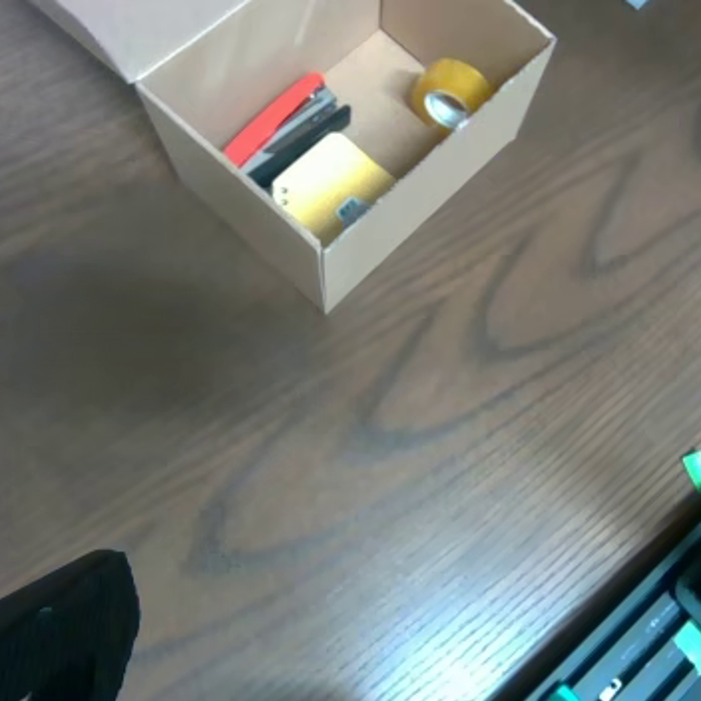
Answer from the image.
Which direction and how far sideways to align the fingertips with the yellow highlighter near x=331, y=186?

6cm to the left.

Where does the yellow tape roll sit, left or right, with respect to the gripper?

Right.

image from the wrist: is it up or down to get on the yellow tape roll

Up.

